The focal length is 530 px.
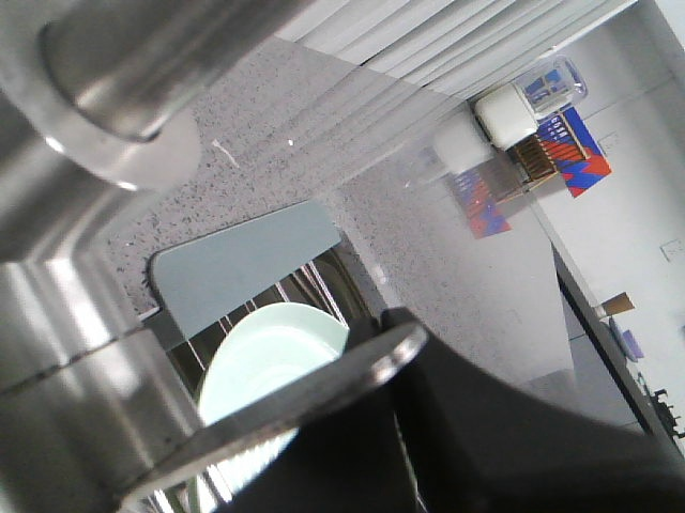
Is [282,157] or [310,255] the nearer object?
[310,255]

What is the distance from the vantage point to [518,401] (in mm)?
71

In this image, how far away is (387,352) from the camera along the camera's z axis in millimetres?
82

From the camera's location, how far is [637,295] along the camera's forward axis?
1731 millimetres

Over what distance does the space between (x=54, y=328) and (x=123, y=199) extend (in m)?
0.030

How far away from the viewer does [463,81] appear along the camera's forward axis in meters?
1.123

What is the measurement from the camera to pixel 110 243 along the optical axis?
200mm

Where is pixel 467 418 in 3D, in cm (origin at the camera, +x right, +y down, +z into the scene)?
(1.8, 2.5, 7.0)

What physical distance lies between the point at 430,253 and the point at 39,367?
0.489 meters

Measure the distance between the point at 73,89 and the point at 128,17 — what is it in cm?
1.8

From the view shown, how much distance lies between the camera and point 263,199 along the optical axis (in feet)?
0.989

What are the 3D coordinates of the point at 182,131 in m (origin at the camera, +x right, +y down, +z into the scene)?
(-0.028, -0.019, 0.099)

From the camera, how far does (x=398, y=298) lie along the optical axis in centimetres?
43.3

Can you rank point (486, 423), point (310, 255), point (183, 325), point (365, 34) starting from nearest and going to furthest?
point (486, 423)
point (183, 325)
point (310, 255)
point (365, 34)

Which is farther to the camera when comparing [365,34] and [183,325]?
[365,34]

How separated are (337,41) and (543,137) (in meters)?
1.317

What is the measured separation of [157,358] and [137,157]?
47 mm

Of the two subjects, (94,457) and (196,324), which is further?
(196,324)

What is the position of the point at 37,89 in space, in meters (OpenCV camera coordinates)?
(-0.045, -0.022, 0.082)

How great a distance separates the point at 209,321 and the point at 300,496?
16.1 centimetres

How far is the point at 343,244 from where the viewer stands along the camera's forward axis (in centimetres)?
38.0

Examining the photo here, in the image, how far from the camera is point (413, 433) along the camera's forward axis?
91 mm

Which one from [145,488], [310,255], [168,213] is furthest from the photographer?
[310,255]
